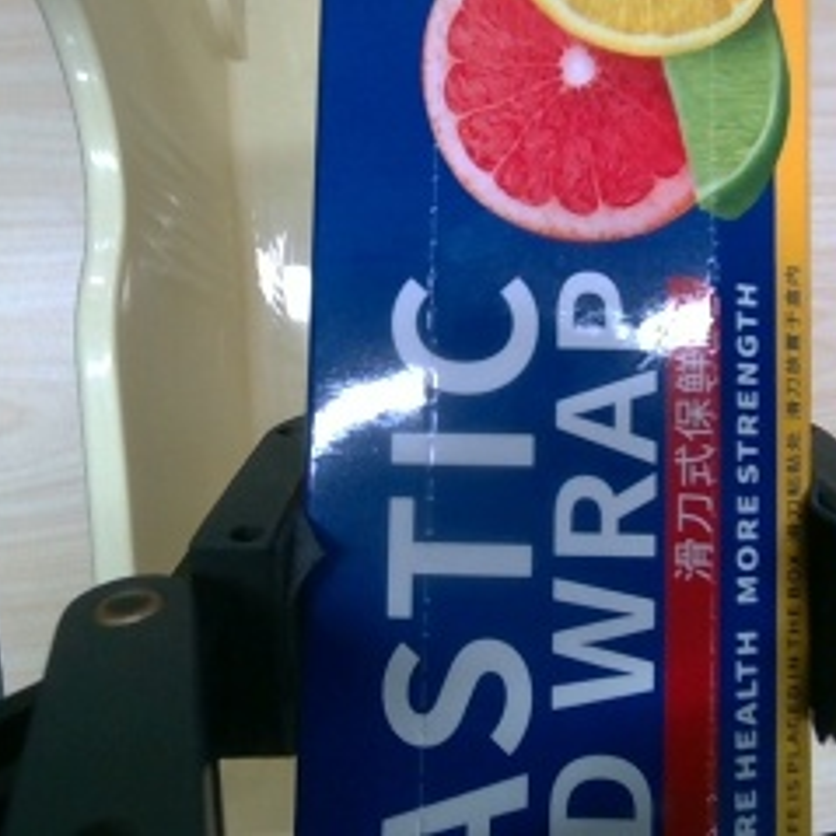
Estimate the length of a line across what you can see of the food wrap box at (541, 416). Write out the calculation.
Real span ≈ 5.1 cm
Edges: (313, 416), (806, 416)
Span in pixels = 806 - 313 = 493 px
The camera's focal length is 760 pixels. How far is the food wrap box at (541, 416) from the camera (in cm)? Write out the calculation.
Depth = focal length * real span / span in pixels = 760 * 5.1 / 493 = 7.9 cm
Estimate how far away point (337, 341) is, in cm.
7.8
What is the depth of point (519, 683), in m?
0.07
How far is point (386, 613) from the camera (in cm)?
7.6
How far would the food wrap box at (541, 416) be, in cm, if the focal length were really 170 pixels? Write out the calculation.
Depth = focal length * real span / span in pixels = 170 * 5.1 / 493 = 1.8 cm
